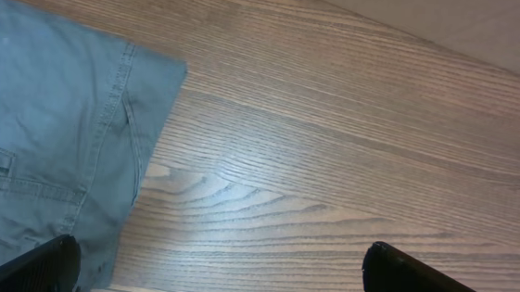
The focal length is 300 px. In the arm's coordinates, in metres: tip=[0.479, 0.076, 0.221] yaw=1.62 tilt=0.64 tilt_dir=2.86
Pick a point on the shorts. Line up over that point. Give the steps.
Shorts: at (19, 118)
Spot straight below the gripper: (171, 208)
Gap right in the image ≈ -0.134 m
Gap up in the image ≈ 0.079 m
Image right, in the arm's axes = (cos(yaw), sin(yaw)) = (cos(1.62), sin(1.62)) = (-0.049, 0.999)
Image up, in the arm's axes = (-sin(yaw), cos(yaw)) = (-0.999, -0.049)
Move = gap right × image right + gap up × image up = -0.134 × (-0.049, 0.999) + 0.079 × (-0.999, -0.049) = (-0.072, -0.138) m
New position = tip + move = (0.479, 0.076) + (-0.072, -0.138) = (0.407, -0.062) m
Length of the move = √((-0.072)² + (-0.138)²) = 0.156 m
Lined up to begin with (within 0.02 m)? 0.156 ≥ 0.02, so no
